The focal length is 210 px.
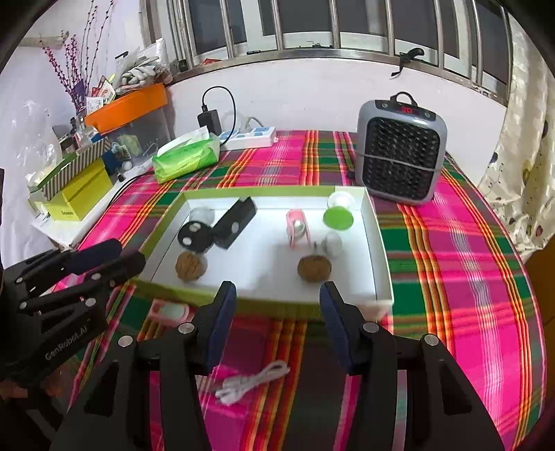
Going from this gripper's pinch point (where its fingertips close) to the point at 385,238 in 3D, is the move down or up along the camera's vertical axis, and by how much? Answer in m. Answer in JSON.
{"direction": "up", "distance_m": 0.030}

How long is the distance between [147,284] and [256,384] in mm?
131

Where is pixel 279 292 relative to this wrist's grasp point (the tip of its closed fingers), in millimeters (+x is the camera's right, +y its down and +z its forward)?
(2, 18, 60)

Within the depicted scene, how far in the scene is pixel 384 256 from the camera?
16.1 cm

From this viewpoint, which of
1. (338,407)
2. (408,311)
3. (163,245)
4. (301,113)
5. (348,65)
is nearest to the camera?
(338,407)

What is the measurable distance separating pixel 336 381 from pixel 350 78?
573 mm

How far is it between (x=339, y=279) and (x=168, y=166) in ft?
1.224

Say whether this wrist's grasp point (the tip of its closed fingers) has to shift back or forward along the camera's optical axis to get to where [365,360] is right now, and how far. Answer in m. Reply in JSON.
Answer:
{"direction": "back", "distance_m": 0.067}

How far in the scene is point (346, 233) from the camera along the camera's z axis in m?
0.230

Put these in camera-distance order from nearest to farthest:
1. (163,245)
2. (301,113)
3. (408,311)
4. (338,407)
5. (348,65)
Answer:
(338,407) → (408,311) → (163,245) → (348,65) → (301,113)

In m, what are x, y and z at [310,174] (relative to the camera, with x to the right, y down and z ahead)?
(0.056, -0.093, 0.332)

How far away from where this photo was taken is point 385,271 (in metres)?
0.155

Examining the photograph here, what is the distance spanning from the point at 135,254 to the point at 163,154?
31.6 cm

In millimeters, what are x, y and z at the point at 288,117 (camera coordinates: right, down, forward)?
(34, -308, 513)

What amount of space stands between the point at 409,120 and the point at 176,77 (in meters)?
0.652

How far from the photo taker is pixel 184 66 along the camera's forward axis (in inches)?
18.14

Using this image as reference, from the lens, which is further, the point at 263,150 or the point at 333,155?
the point at 263,150

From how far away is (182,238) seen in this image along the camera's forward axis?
0.728ft

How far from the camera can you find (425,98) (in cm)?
35.7

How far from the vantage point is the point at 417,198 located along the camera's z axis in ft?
0.755

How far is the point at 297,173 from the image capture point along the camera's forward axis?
0.339 m

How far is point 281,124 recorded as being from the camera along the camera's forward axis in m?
0.530

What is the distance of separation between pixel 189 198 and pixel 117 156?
18.64 inches

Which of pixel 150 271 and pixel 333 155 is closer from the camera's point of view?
pixel 150 271

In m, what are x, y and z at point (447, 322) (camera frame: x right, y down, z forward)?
(0.160, 0.084, 0.138)

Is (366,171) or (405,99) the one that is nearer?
(366,171)

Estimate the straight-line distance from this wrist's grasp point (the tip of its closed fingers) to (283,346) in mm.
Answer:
61
